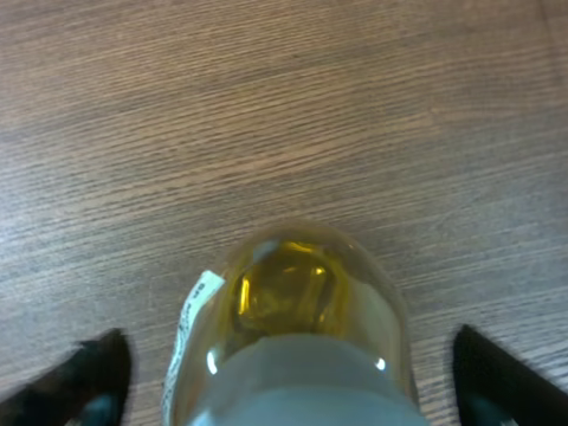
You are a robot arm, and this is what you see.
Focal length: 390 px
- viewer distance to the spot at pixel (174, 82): 7.9 inches
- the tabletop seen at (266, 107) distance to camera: 7.9 inches
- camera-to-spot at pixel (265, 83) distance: 7.9 inches
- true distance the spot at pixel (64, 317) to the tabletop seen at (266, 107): 5.7 inches
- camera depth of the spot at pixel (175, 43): 8.0 inches
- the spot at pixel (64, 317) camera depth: 7.4 inches
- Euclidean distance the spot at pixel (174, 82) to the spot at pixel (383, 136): 4.4 inches
